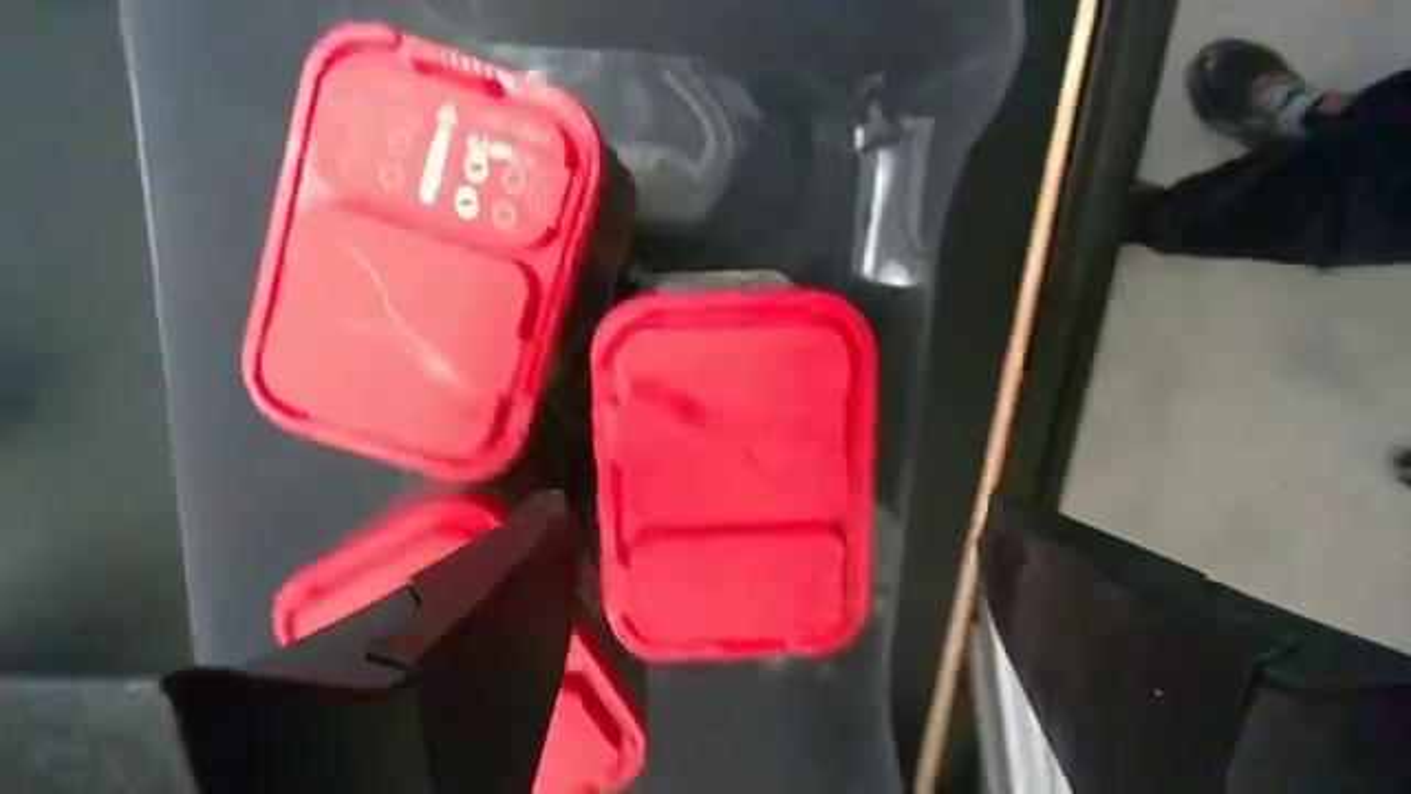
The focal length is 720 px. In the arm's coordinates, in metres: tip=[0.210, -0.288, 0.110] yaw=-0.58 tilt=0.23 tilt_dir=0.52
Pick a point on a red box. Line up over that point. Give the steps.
Red box: pixel (733, 371)
Where the gripper would land: (761, 501)
Gap right in the picture ~ -0.005 m
Gap up in the picture ~ 0.023 m
Picture right, in the arm's axes = (cos(yaw), sin(yaw)) = (cos(-0.58), sin(-0.58)) = (0.836, -0.548)
Picture up, in the arm's axes = (-sin(yaw), cos(yaw)) = (0.548, 0.836)
Move = gap right * picture right + gap up * picture up = -0.005 * (0.836, -0.548) + 0.023 * (0.548, 0.836) = (0.008, 0.022) m
Target = tip + move = (0.210, -0.288) + (0.008, 0.022) = (0.218, -0.266) m
Length of the move = sqrt(0.008**2 + 0.022**2) = 0.023 m
Lined up to begin with (within 0.02 m)? 0.023 >= 0.02, so no
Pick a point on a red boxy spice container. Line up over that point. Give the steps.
Red boxy spice container: pixel (448, 179)
Where the gripper would land: (761, 501)
Gap right in the picture ~ -0.051 m
Gap up in the picture ~ 0.054 m
Picture right, in the arm's axes = (cos(yaw), sin(yaw)) = (cos(-0.58), sin(-0.58)) = (0.836, -0.548)
Picture up, in the arm's axes = (-sin(yaw), cos(yaw)) = (0.548, 0.836)
Move = gap right * picture right + gap up * picture up = -0.051 * (0.836, -0.548) + 0.054 * (0.548, 0.836) = (-0.013, 0.073) m
Target = tip + move = (0.210, -0.288) + (-0.013, 0.073) = (0.197, -0.215) m
Length of the move = sqrt((-0.013)**2 + 0.073**2) = 0.074 m
Lined up to begin with (within 0.02 m)? 0.074 >= 0.02, so no
